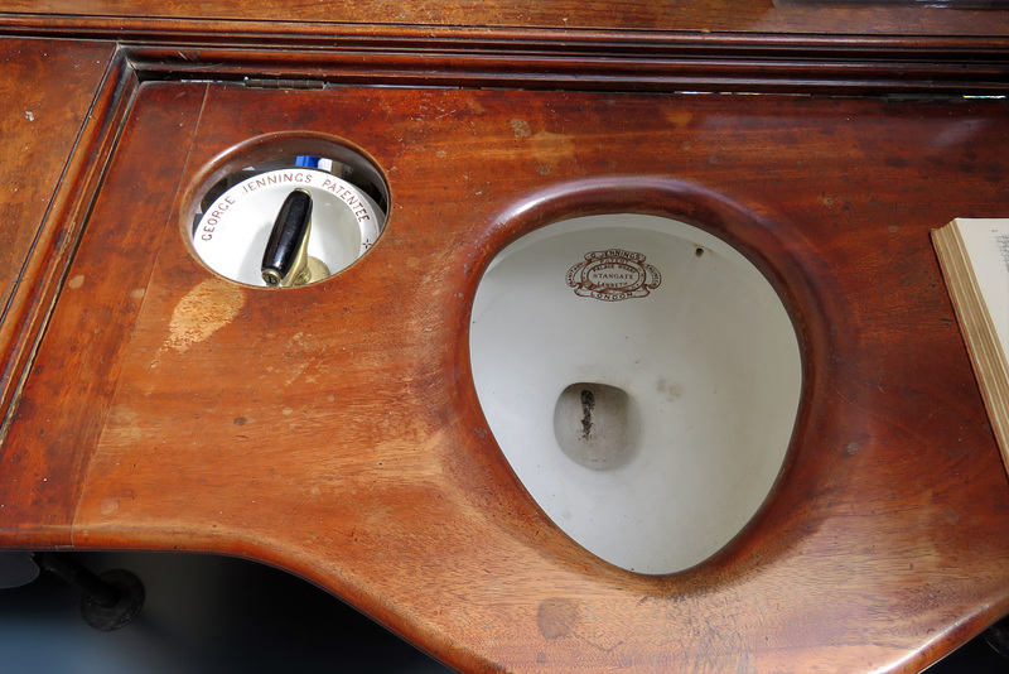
[request] Give me the depth of the drain hole. Measure in millimetres. Number only.
[reply] 775
[request] camera to the surface at (961, 266) distance pls
Measure in millimetres. Number only.
[reply] 531
[request] From this vantage point, how far off is the surface at (379, 30)? Measure in millimetres. Number only.
[reply] 588
[request] Does the surface at (888, 338) lie beyond 700 mm of the camera? Yes or no?
[reply] no
[request] Report the depth value at the surface at (592, 66). Measure in millimetres. Number only.
[reply] 589
[request] The drain hole at (595, 425) is how far from the surface at (961, 266)? Measure in millimetres. Number only.
[reply] 335
